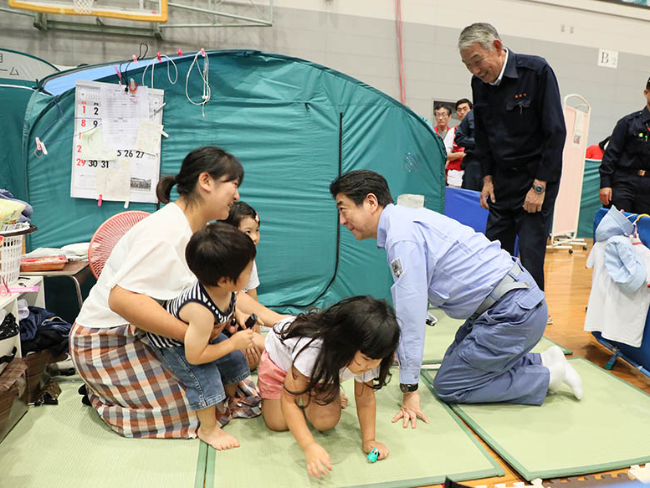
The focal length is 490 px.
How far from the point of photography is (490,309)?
1.87m

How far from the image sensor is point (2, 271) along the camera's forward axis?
171cm

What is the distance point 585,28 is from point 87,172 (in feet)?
22.2

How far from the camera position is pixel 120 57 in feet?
17.1

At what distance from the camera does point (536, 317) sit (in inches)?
72.4

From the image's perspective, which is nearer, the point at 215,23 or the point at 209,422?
the point at 209,422

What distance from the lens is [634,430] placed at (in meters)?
1.75

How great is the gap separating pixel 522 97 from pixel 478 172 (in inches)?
69.4

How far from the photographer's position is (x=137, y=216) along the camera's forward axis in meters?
2.32

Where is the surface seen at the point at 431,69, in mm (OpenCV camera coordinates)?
(1333, -2184, 6104)

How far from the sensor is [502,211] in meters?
2.69

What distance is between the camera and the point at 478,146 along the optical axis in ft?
9.10

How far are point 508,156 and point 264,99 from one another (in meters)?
1.38

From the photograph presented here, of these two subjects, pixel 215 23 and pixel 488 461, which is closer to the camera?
pixel 488 461

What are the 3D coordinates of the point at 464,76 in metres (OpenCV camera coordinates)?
(1.80, -2.16, 6.28)

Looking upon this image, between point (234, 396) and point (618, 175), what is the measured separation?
3105 millimetres

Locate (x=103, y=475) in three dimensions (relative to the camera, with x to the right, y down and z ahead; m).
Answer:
(-0.65, 0.68, 1.43)

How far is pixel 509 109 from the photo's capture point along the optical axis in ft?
8.10

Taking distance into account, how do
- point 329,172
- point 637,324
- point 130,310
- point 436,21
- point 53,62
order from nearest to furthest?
1. point 130,310
2. point 637,324
3. point 329,172
4. point 53,62
5. point 436,21

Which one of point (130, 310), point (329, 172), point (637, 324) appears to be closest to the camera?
point (130, 310)

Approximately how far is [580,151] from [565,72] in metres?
1.79

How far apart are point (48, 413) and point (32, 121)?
1.52 m
